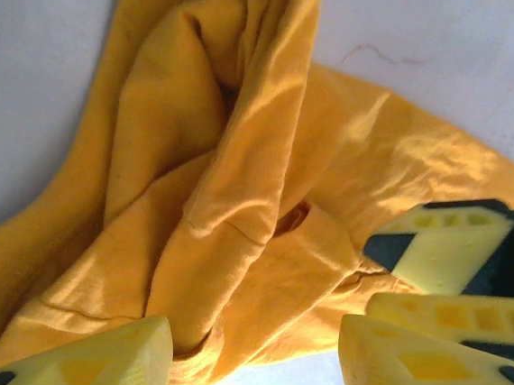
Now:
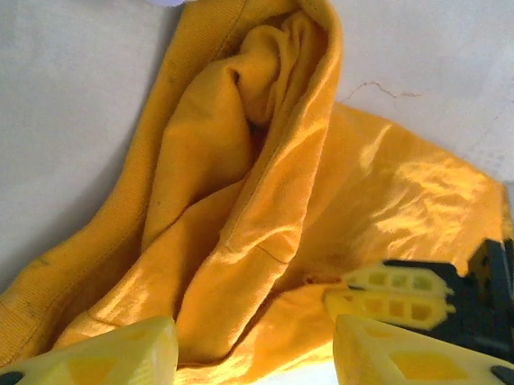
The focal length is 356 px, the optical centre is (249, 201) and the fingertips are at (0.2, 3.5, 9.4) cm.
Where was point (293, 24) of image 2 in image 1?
out of view
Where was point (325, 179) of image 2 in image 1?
[313, 153]
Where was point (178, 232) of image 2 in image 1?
[144, 208]
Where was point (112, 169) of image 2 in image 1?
[64, 137]
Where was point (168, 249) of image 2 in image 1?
[132, 227]
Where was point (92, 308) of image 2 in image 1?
[44, 293]
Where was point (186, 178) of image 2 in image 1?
[149, 149]
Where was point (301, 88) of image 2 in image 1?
[270, 36]
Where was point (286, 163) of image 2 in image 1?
[254, 125]
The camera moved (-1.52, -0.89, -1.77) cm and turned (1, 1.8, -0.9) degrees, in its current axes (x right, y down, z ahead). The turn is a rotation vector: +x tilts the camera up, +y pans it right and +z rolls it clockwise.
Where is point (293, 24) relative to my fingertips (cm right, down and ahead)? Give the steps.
In image 1: out of view, so can't triangulate
Depth by eye ≈ 14.1 cm
Right of the camera = (x - centre x) × depth / focal length = (293 - 249) × 14.1 / 356 = 1.7 cm
Down from the camera = (y - centre y) × depth / focal length = (24 - 201) × 14.1 / 356 = -7.0 cm
From the fingertips = (right, down, depth) - fingertips = (1.7, -7.0, 14.1) - (0.2, 3.5, 9.4) = (1.5, -10.5, 4.7) cm
Between the fingers? no
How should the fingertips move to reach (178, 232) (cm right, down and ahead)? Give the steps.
In image 1: (144, 208)
Lens distortion: small
With the camera's turn undone = (144, 208) rotated by (-1, -1.8, 0.9) degrees = (132, 213)
Parallax in x = 132 - 178 = -46 px
Pixels from centre = 132 - 249 = -117 px
Depth = (focal length × move right - pixels from centre × move ahead) / parallax = (356 × (-1.52) - (-117) × (-1.77)) / (-46) = (-541.12 - 207.09) / (-46) = -748.21 / (-46) = 16.3 cm
Right of the camera = (x - centre x) × depth / focal length = (178 - 249) × 16.3 / 356 = -3.3 cm
Down from the camera = (y - centre y) × depth / focal length = (232 - 201) × 16.3 / 356 = 1.4 cm
From the fingertips = (right, down, depth) - fingertips = (-3.3, 1.4, 16.3) - (0.2, 3.5, 9.4) = (-3.5, -2.1, 6.9) cm
Between the fingers? no
